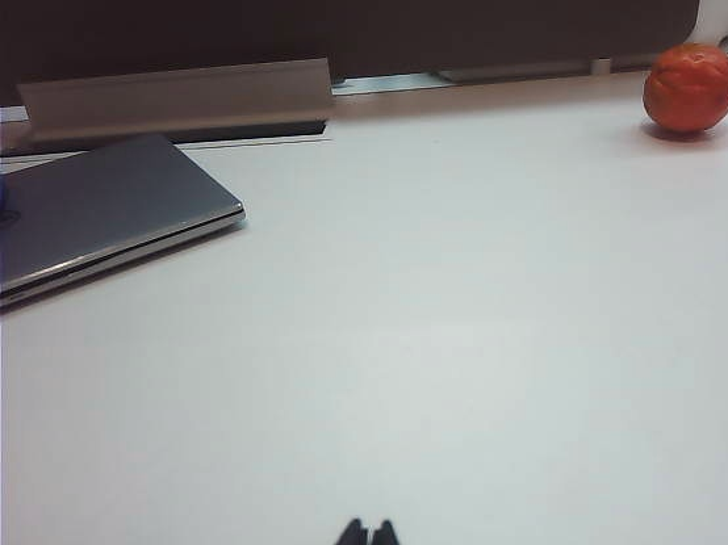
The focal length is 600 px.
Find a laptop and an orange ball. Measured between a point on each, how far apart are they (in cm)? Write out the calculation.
Laptop: at (86, 213), depth ≈ 46.4 cm
Orange ball: at (693, 82), depth ≈ 50.2 cm
Difference across the image ≈ 49.9 cm
Depth difference = 50.2 − 46.4 = 3.8 cm
Total distance = √(difference across the image² + depth difference²) = √(49.9² + 3.8²) = 50.0 cm
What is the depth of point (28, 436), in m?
0.30
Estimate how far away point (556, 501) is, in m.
0.25
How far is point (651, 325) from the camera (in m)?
0.33
